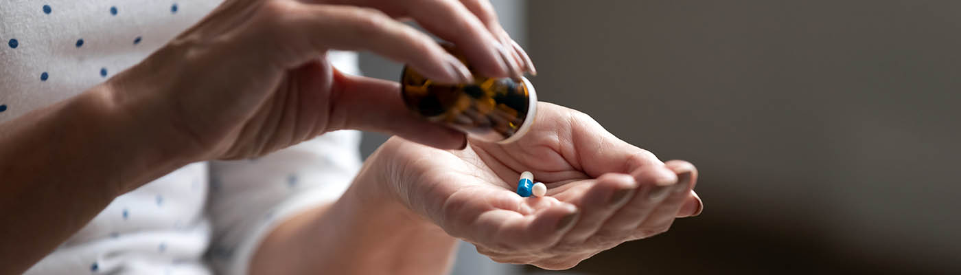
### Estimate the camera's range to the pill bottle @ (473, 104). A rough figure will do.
53 cm

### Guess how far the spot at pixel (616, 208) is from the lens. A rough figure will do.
51 cm

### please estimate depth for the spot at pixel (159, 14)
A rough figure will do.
76 cm

